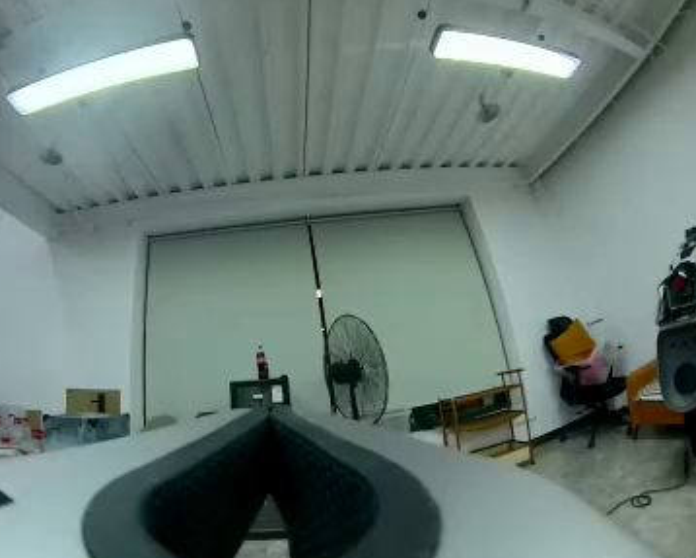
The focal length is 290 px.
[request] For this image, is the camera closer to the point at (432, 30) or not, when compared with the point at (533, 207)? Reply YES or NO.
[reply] YES
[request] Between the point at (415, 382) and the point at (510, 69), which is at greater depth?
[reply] the point at (415, 382)
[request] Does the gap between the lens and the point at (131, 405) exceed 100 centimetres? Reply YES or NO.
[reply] YES
